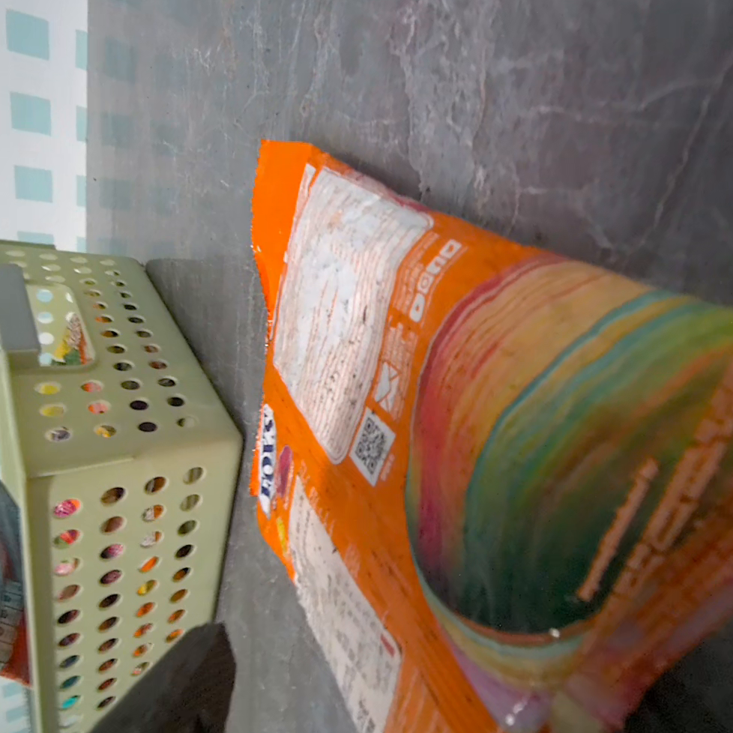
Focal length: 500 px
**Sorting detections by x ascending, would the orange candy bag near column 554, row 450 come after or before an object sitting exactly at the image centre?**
After.

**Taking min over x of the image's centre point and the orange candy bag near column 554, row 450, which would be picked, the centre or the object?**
The centre.

